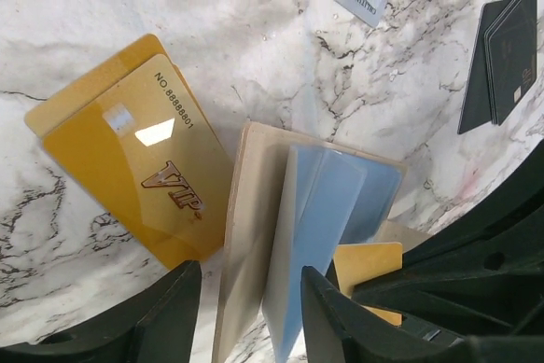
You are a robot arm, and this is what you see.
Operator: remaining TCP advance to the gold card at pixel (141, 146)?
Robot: Approx. 3 cm.
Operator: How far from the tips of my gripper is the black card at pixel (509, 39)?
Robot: Approx. 26 cm.
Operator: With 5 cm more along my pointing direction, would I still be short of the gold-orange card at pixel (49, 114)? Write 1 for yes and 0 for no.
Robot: 0
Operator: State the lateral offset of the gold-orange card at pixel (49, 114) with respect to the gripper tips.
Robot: Left: 7 cm.
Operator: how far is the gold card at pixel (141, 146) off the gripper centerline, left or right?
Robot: Left: 4 cm.
